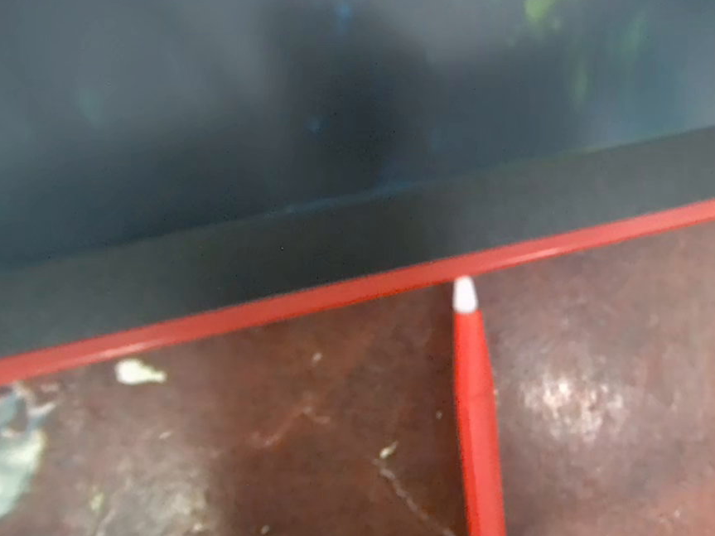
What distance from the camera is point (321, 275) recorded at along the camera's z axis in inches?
2.91

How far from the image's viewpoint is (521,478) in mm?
84

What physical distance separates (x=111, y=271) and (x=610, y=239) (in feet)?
0.206

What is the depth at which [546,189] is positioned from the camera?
0.071 meters

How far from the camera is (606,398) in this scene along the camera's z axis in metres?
0.081

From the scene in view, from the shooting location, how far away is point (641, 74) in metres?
0.067

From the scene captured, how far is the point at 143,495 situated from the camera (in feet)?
0.278

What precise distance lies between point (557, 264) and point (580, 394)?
2.0cm

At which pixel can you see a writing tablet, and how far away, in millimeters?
[567,210], 72 millimeters

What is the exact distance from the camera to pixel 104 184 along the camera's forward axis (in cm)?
7.2

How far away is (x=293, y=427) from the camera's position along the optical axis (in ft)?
0.271

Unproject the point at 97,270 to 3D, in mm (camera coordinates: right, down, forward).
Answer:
(-29, 1, 74)

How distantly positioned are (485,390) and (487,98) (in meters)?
0.037

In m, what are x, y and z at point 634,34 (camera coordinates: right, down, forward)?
(0.035, -0.028, 0.066)

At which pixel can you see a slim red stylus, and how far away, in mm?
(475,442), 80 mm
